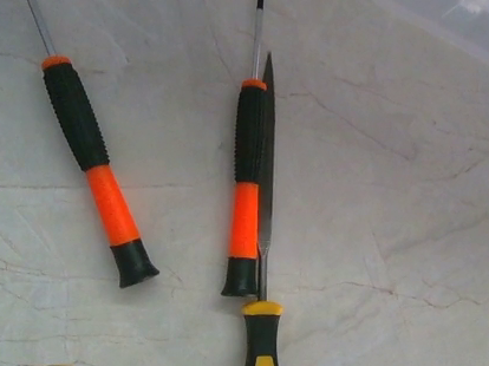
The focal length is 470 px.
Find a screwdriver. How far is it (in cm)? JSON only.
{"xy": [72, 108], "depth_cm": 17.9}
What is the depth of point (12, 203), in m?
0.180
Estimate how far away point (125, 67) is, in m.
0.197
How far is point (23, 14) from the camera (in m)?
0.186
